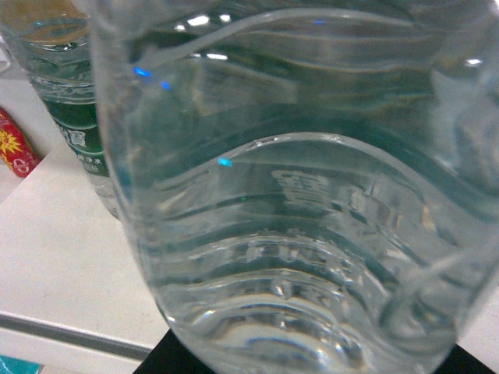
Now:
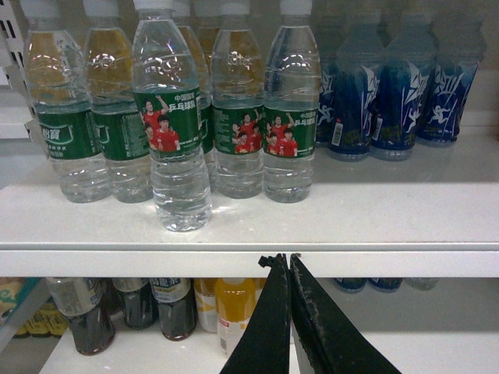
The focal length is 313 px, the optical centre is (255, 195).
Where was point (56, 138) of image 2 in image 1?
[86, 143]
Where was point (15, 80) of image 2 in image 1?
out of view
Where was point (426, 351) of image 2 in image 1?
out of view
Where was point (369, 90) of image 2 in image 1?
out of view
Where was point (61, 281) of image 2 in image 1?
hidden
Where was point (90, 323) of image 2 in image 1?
hidden
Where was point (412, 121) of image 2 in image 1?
out of view
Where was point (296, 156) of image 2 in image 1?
out of view
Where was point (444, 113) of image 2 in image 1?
out of view
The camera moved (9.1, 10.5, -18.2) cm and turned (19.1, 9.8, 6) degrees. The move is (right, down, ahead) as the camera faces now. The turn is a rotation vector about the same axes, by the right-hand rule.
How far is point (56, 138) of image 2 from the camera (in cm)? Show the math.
In image 1: (86, 143)
Lens distortion: small
Corrected for the turn = (86, 143) rotated by (-19.1, -9.8, -6) degrees = (7, 272)
Shift in y = 272 - 138 = 134 px
Pixels from centre = 272 - 195 = 77 px
Depth = (focal length * move down - pixels from centre * move ahead) / shift = (313 * 10.5 - 77 * (-18.2)) / 134 = (3286.5 - (-1401.4)) / 134 = 4687.9 / 134 = 35.0 cm
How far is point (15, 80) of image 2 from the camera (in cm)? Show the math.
In image 1: out of view, so can't triangulate
Depth by eye: about 55.4 cm
